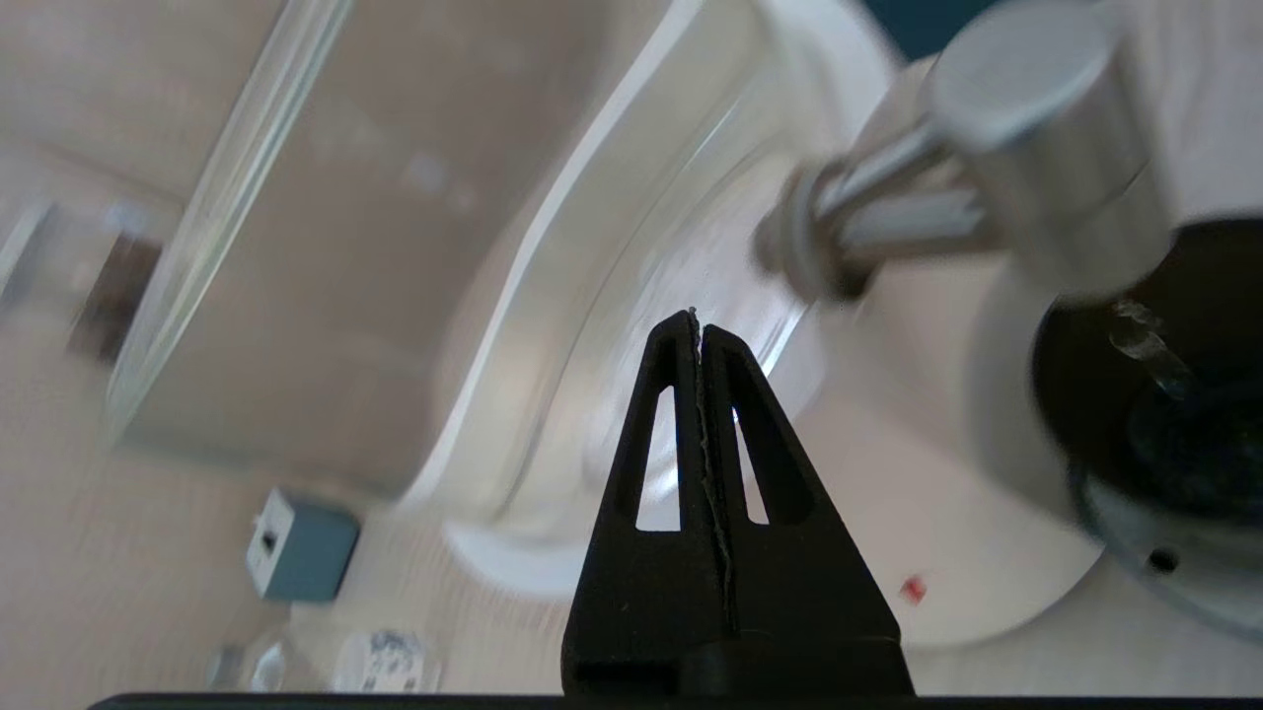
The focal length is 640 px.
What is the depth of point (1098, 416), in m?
0.167
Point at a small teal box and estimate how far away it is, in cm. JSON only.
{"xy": [304, 538], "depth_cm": 78.9}
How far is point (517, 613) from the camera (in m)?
0.560
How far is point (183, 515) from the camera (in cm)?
95.8
